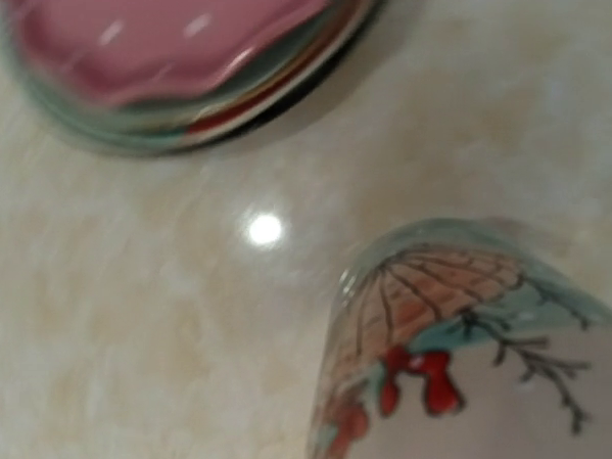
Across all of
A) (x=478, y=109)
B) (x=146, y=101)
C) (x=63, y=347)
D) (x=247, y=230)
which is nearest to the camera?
(x=146, y=101)

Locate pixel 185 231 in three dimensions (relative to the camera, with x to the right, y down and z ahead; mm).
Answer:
(-60, 1, 256)

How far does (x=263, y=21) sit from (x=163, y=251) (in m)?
0.13

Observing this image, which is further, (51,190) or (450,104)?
(51,190)

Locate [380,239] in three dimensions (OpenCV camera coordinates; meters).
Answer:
(0.034, 0.005, 0.234)

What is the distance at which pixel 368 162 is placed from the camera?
0.772 feet

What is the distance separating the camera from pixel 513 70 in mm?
221

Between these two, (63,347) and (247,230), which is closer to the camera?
(247,230)

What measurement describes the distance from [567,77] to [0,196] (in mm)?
311

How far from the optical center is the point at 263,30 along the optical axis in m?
0.18

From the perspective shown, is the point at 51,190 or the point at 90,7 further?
the point at 51,190

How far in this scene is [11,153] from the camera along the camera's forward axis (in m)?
0.28

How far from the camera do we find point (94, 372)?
0.27 meters

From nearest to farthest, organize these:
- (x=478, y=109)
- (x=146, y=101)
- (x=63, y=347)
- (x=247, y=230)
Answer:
(x=146, y=101) < (x=478, y=109) < (x=247, y=230) < (x=63, y=347)

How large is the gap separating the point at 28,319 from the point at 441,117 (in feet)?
0.82

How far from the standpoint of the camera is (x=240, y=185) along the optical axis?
24.9 cm

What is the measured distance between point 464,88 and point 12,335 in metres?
0.28

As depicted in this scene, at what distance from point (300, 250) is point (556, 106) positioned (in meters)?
0.13

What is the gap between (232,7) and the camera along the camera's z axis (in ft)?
0.65

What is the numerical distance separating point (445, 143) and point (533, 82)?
49 millimetres

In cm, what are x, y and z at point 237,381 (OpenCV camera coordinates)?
(-3.4, 7.5, 25.1)

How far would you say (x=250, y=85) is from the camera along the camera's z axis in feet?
0.65

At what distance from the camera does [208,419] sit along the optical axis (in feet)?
0.84
